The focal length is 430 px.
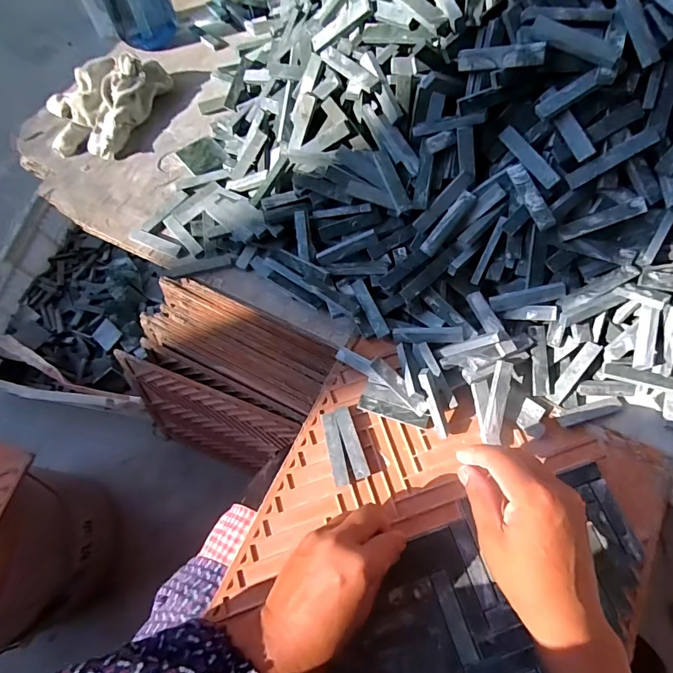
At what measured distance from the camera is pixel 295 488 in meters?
0.372

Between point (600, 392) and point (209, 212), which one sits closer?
point (600, 392)

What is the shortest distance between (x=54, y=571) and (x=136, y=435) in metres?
0.271

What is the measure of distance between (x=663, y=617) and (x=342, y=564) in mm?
723

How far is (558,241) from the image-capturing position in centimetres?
35.4

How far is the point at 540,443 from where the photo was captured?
373 millimetres

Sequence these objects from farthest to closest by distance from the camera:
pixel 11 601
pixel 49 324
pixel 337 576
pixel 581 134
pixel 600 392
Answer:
pixel 49 324 > pixel 11 601 > pixel 600 392 > pixel 581 134 > pixel 337 576

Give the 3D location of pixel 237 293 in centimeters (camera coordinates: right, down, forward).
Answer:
(-10.0, -4.4, 43.8)

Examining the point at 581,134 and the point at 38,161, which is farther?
the point at 38,161

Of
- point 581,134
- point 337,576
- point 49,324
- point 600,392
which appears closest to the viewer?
point 337,576

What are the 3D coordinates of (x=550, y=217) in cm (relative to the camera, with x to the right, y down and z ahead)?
(16.6, -9.3, 33.5)

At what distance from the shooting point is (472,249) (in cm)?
37.7

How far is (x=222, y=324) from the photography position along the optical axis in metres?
0.607

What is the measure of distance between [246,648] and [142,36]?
66.9 centimetres

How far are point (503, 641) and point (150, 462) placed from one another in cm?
69.5

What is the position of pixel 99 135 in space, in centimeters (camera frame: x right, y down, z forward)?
(-26.4, -22.4, 48.0)

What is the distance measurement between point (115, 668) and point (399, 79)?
0.464 m

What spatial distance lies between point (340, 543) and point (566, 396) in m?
0.235

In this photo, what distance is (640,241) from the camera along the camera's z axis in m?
0.337

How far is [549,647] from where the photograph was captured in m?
0.242

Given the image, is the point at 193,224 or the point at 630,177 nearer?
the point at 630,177

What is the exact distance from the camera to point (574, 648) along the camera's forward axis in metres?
0.236

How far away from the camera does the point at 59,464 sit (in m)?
0.780
